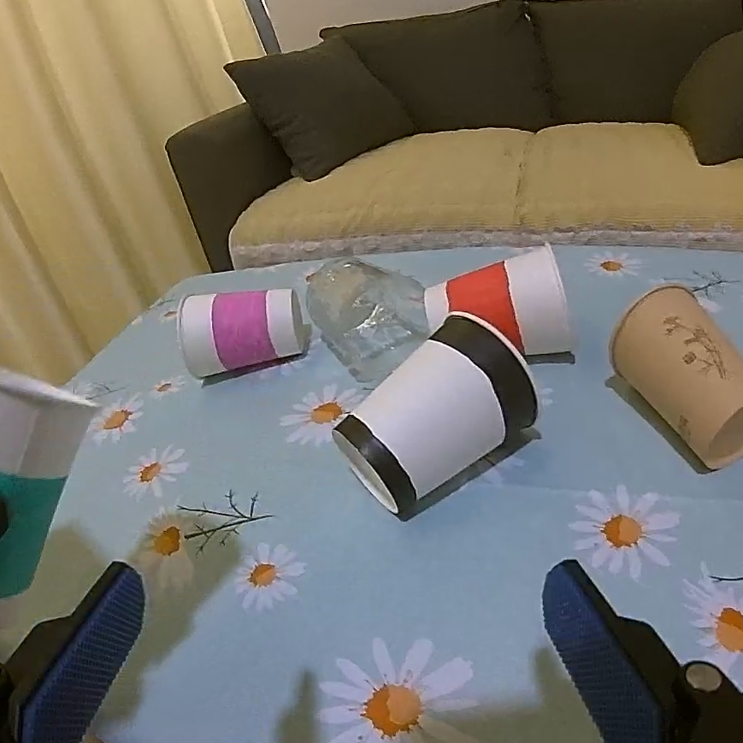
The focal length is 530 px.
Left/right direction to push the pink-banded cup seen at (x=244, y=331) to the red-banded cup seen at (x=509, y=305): right.
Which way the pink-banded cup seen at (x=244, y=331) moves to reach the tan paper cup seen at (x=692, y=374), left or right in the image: right.
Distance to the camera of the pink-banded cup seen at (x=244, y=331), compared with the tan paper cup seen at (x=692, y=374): farther.
